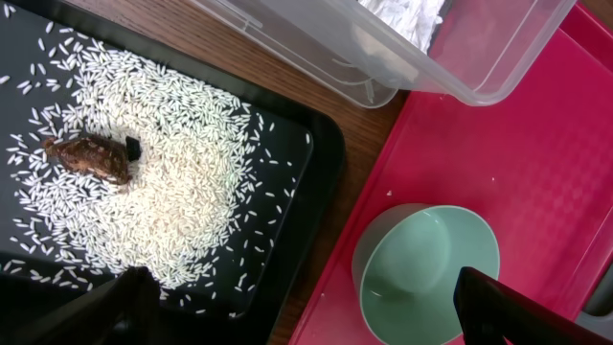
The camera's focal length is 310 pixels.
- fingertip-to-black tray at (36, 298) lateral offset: left by 182 millimeters
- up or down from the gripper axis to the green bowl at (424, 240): down
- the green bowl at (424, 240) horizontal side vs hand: right
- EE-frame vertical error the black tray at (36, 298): down by 95 millimeters
